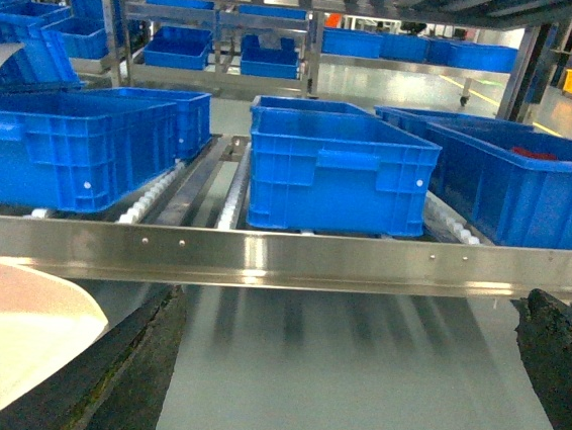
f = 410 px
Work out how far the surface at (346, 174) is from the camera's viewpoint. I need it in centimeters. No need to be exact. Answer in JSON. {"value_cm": 69}
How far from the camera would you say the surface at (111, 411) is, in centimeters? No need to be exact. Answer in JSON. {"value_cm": 7}
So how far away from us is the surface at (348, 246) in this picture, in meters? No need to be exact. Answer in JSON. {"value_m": 0.66}
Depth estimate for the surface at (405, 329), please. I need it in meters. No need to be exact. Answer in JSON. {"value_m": 1.03}
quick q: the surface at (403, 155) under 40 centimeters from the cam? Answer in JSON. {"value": false}
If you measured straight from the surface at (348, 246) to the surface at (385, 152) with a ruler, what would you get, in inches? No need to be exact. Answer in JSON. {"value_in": 7}
